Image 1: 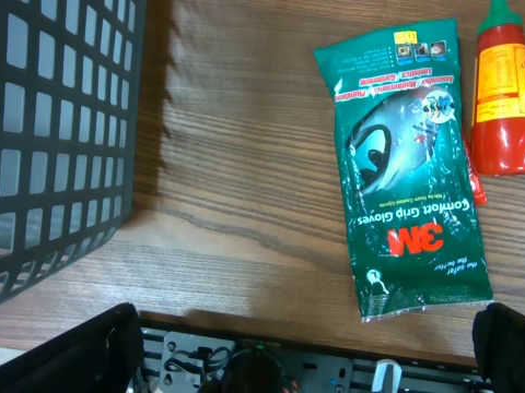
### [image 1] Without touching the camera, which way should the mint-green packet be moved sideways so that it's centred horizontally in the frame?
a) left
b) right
a

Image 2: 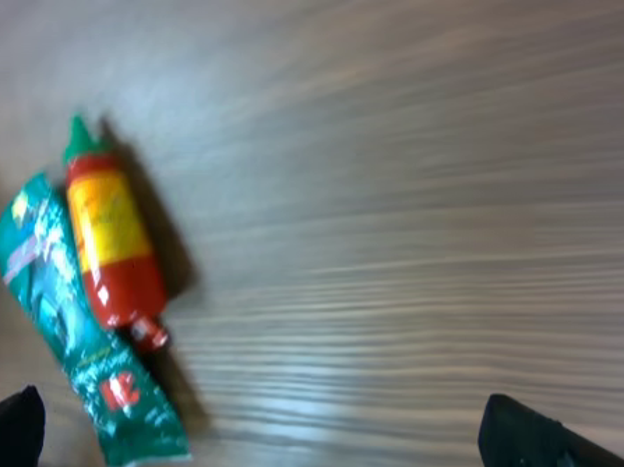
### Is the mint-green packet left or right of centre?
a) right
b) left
b

